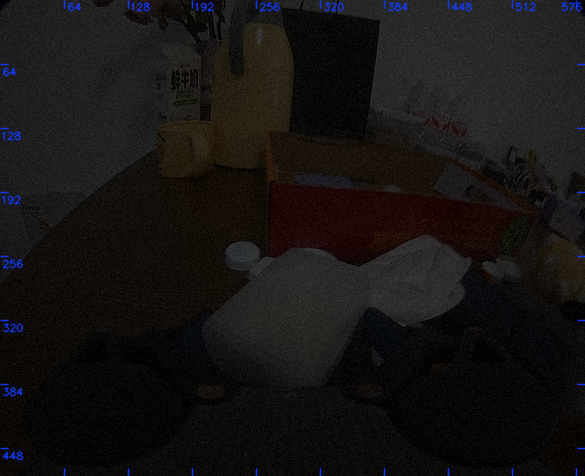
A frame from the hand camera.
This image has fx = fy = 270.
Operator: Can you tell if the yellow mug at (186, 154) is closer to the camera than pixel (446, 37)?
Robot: yes
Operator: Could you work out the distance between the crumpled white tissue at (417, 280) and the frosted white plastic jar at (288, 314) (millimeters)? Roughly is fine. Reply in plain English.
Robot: Around 112 mm, point to point.
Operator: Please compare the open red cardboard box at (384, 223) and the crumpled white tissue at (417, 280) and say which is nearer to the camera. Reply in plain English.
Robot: the crumpled white tissue
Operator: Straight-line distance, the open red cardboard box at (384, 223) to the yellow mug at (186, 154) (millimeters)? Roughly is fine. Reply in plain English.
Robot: It's about 295 mm.
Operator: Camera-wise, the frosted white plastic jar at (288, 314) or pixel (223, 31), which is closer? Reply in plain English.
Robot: Looks like the frosted white plastic jar at (288, 314).
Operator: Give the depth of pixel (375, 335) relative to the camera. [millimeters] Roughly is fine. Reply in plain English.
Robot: About 125 mm.
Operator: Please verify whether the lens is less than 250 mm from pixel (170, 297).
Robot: yes
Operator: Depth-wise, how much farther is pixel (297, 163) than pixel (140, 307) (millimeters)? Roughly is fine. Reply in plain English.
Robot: Pixel (297, 163) is farther by 239 mm.
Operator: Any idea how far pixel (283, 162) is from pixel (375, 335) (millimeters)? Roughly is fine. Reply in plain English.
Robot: That's roughly 338 mm.
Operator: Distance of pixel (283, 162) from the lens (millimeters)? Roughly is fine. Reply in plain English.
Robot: It's about 411 mm away.
